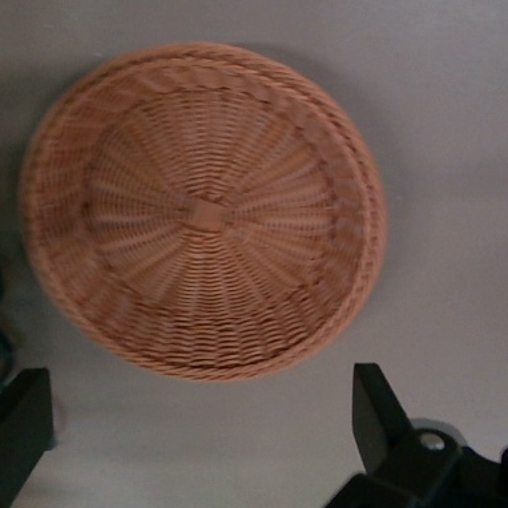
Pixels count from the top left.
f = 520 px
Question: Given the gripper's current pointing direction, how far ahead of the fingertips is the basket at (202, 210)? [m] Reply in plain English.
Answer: Looking down the gripper's axis, the fingertips are behind the basket at (202, 210) by 0.294 m.

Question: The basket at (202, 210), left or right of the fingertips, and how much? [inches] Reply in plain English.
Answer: The lateral move that lines the hand up with the basket at (202, 210) is 2.0 in left.

